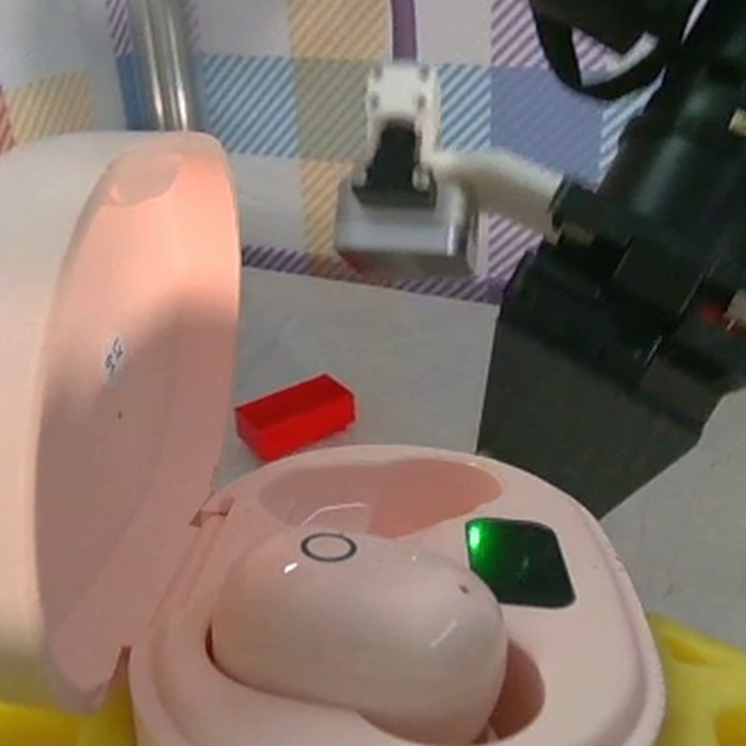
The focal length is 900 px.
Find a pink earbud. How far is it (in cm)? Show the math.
Position in the image: (363, 623)
Edges: (226, 581), (504, 672)
Apparent size = √((504 - 226)² + (672 - 581)²) = 293 px
Real size ≈ 2.0 cm
Distance = focal length · real size / apparent size = 900 · 2.0 / 293 = 6.1 cm
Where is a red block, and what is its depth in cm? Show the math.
Position in the image: (286, 420)
Edges: (243, 438), (352, 397)
Apparent size = √((352 - 243)² + (438 - 397)²) = 116 px
Real size ≈ 6.7 cm
Distance = focal length · real size / apparent size = 900 · 6.7 / 116 = 52.0 cm
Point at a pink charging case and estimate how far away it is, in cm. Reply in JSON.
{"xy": [65, 534], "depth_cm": 6.6}
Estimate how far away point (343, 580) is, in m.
0.062
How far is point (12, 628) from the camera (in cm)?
4.9
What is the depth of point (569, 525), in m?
0.082
